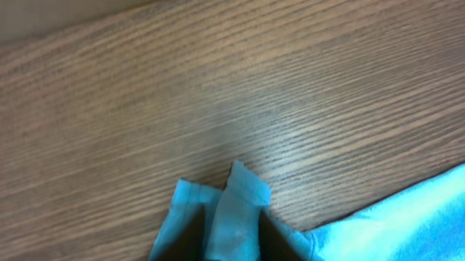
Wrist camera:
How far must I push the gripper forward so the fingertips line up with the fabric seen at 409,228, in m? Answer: about 0.033 m
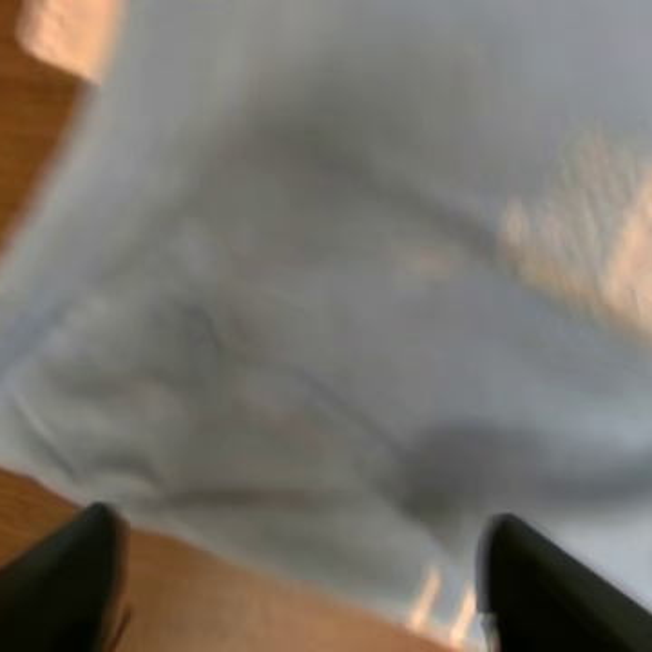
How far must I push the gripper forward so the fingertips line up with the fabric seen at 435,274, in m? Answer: about 0.096 m
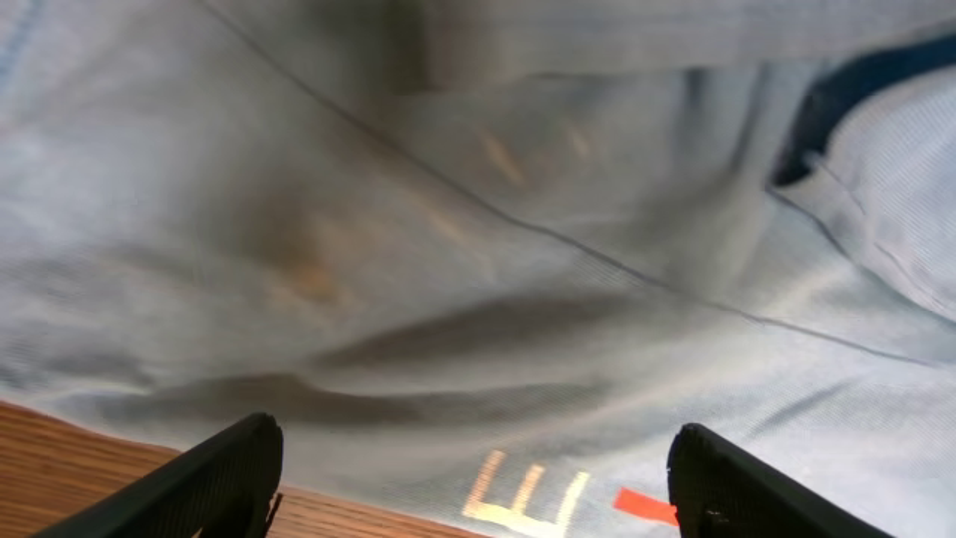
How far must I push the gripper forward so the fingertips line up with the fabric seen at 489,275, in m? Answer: about 0.035 m
